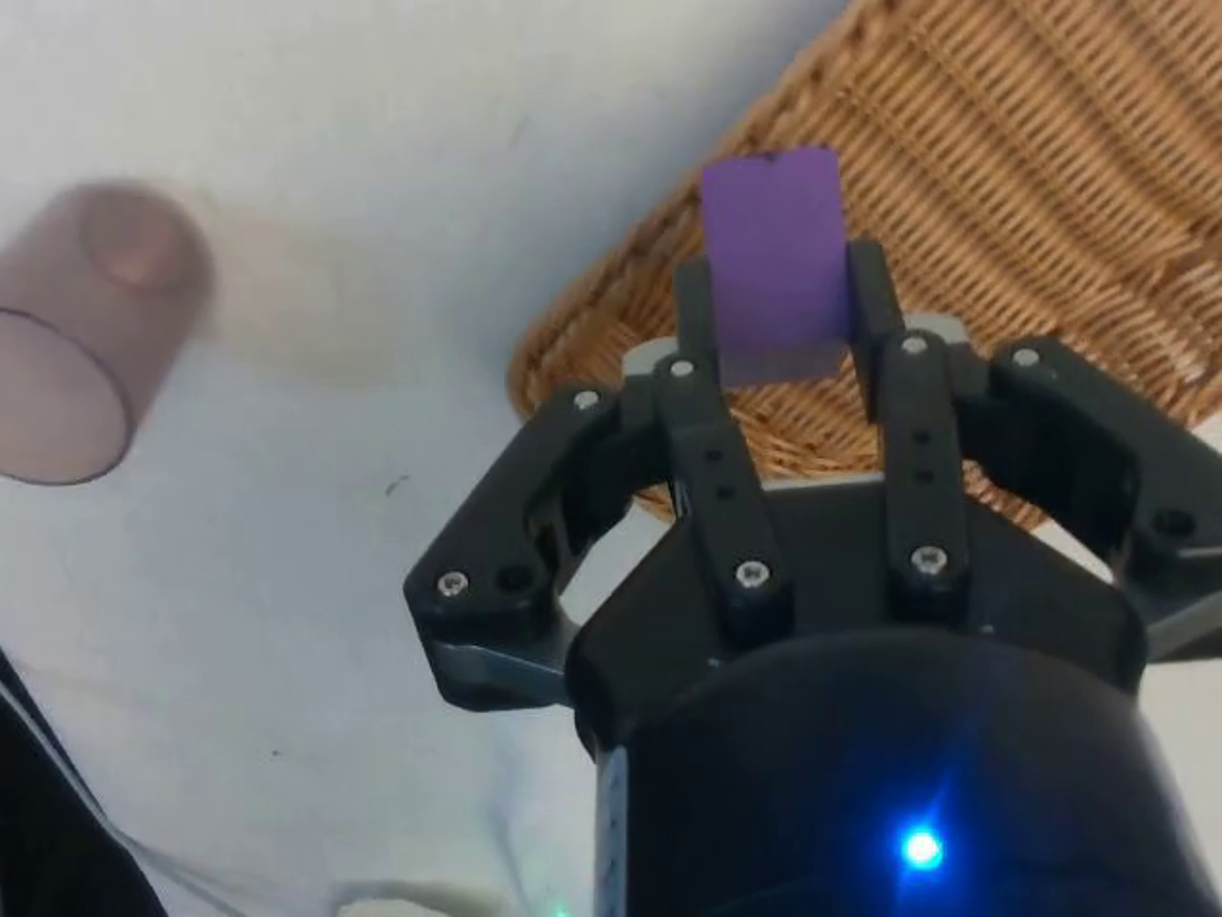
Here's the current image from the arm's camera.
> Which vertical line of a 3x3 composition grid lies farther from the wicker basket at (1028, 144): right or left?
left
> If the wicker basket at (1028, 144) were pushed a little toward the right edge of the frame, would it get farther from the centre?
yes
